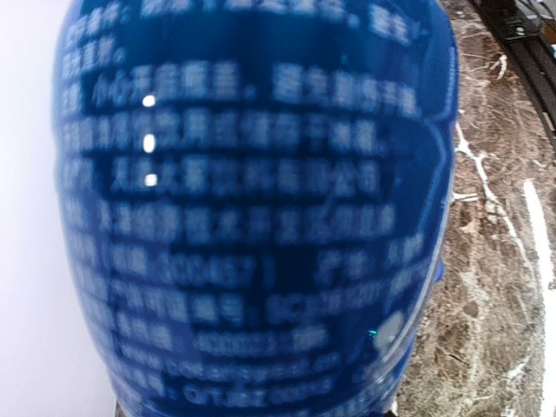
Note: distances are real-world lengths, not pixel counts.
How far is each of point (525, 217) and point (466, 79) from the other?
216mm

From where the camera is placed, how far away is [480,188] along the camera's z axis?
0.272 m

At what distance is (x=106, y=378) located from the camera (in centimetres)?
47.7

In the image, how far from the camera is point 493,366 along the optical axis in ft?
0.636

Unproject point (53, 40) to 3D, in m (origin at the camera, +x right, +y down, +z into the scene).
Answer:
(-0.483, -0.374, 0.464)

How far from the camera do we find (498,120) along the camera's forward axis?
0.283m

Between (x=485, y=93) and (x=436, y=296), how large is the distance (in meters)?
0.273

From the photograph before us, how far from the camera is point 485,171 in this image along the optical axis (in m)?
0.274

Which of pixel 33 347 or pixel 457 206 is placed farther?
pixel 33 347

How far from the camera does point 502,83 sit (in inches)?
11.51

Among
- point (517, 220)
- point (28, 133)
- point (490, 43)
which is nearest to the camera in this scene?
point (517, 220)

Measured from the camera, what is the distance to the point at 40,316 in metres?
0.404

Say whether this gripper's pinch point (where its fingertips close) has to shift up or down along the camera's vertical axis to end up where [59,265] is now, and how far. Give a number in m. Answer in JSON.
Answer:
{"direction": "down", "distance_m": 0.051}

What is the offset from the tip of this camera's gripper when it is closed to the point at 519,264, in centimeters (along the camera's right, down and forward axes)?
(23.9, 0.0, 12.5)

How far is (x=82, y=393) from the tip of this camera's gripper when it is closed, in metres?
0.587

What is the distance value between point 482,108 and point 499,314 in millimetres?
251

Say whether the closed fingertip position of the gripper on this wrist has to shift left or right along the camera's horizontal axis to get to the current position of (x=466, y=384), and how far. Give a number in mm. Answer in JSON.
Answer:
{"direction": "right", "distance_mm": 178}

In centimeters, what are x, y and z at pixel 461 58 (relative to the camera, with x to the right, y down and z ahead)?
(28.7, -22.6, 34.6)

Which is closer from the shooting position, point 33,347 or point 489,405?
point 489,405

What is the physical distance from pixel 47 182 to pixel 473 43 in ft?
2.564

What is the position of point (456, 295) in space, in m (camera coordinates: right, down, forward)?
(0.182, 0.085, 0.246)

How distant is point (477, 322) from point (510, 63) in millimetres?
352

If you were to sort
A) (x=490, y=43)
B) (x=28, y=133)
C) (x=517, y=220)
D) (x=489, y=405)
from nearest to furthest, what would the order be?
(x=489, y=405) → (x=517, y=220) → (x=490, y=43) → (x=28, y=133)

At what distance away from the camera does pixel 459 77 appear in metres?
0.337

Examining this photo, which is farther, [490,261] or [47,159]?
[47,159]

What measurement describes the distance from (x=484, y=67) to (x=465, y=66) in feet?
0.098

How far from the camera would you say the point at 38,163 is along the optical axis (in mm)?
445
